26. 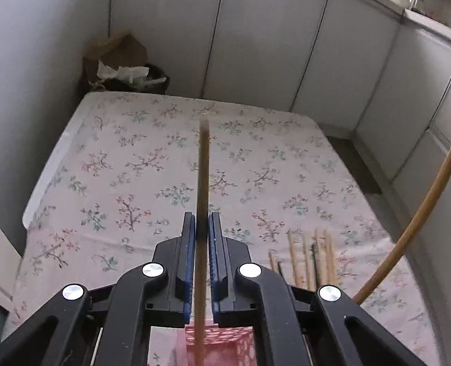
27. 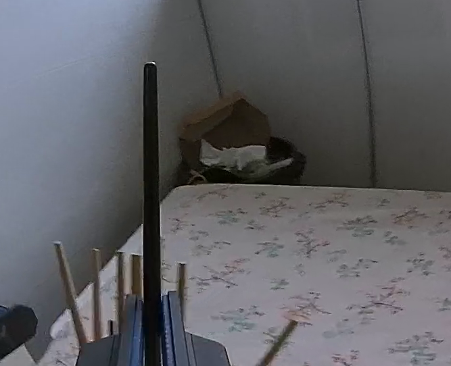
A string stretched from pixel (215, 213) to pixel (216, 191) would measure 2.7 inches.
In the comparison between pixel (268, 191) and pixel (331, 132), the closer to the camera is pixel (268, 191).
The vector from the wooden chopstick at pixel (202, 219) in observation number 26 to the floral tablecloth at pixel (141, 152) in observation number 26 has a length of 13.5 inches.
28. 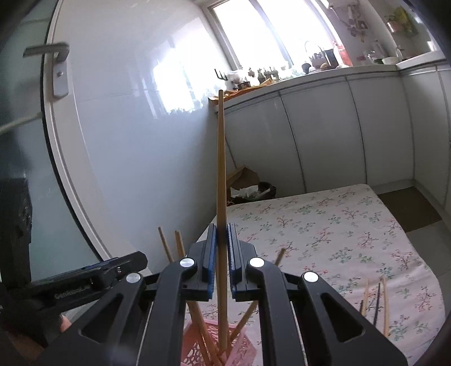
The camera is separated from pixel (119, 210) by 17.1 inches.
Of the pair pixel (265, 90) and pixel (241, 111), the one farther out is pixel (241, 111).
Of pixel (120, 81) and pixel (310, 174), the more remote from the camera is pixel (310, 174).
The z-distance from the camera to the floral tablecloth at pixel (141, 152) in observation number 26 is 16.7 inches.
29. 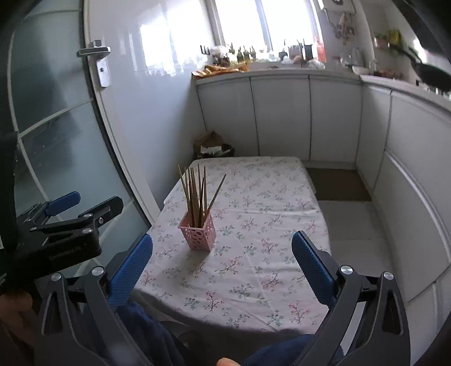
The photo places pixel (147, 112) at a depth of 28.8 inches.
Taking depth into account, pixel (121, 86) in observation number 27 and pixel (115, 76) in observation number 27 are 1.0 inches apart.
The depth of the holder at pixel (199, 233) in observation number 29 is 17.5 inches.
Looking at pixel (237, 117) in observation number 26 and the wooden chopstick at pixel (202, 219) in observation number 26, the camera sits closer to the wooden chopstick at pixel (202, 219) in observation number 26.
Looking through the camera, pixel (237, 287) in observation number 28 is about 2.6 inches away.
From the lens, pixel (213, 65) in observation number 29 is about 53.9 inches away.
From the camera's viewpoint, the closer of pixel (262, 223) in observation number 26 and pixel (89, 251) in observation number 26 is pixel (89, 251) in observation number 26.
